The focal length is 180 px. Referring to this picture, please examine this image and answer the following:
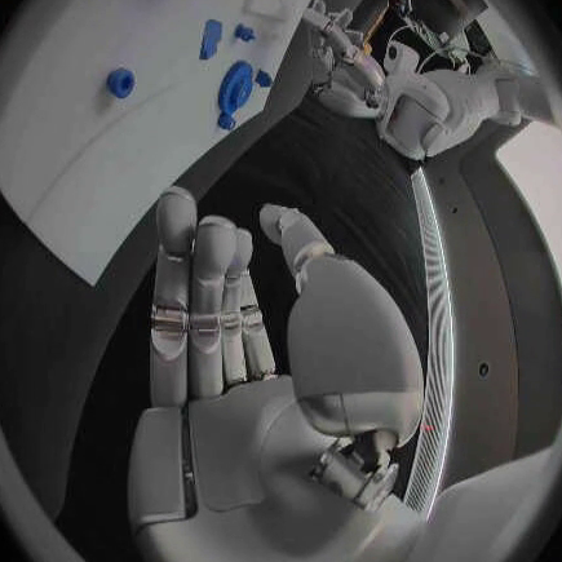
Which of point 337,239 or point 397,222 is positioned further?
point 397,222

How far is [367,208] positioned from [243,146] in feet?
3.727

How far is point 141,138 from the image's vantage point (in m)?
0.094

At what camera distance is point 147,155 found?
0.113m

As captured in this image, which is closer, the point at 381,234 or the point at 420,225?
the point at 381,234

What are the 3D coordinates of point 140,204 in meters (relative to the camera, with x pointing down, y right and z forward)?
(-0.064, -0.149, 0.140)

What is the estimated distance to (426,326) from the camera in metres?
1.237

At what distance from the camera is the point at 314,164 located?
41.54 inches

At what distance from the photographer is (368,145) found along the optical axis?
150.3 cm

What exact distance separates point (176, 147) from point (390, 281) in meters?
1.331

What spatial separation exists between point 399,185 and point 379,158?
1.153 feet

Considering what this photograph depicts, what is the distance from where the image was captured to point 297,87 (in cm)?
39.1

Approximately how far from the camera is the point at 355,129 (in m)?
1.481

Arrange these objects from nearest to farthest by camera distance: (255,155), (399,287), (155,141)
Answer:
1. (155,141)
2. (255,155)
3. (399,287)

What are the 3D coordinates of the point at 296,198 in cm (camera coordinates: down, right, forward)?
(-36.9, 8.7, 92.2)

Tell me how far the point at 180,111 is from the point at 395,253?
1.499 metres

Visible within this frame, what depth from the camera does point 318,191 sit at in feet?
3.293

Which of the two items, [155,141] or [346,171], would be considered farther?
[346,171]

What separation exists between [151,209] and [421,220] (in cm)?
234.0

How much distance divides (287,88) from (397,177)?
192.4 centimetres

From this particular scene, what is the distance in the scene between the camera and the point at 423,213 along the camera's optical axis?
1578 mm

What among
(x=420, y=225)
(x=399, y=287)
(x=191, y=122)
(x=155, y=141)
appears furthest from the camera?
(x=420, y=225)

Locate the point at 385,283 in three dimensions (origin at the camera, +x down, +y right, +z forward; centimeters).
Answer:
(1.7, 72.6, 107.7)
